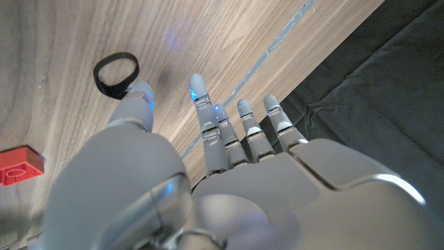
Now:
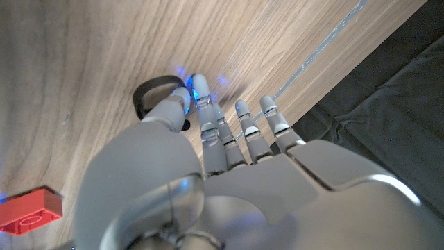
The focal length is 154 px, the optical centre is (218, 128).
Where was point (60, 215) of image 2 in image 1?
[42, 172]
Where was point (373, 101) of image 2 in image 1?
[341, 89]
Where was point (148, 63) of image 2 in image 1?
[111, 39]
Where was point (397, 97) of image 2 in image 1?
[361, 86]
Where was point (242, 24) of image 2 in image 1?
[195, 9]
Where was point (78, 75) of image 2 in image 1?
[49, 44]
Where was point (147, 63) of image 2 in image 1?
[110, 39]
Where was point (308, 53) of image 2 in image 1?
[269, 40]
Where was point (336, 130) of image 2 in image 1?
[309, 117]
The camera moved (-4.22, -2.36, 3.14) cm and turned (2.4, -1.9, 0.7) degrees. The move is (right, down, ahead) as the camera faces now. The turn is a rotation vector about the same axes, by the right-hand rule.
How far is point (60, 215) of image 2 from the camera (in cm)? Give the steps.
Same point in image 1: (42, 172)
Lens distortion: small, but non-square pixels can throw off triangulation
Depth by eye ≈ 15.8 cm
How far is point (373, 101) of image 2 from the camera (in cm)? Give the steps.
Same point in image 1: (341, 89)
Lens distortion: small
With the camera's turn undone = (341, 89) rotated by (-2.4, 1.9, -0.7) degrees = (348, 93)
Parallax in x = 348 - 373 = -25 px
Pixels from centre = 348 - 218 = 130 px
Depth = (focal length × move right - pixels from centre × move ahead) / parallax = (154 × (-4.22) - 130 × 3.14) / (-25) = (-649.88 - 408.2) / (-25) = -1058.08 / (-25) = 42.3 cm
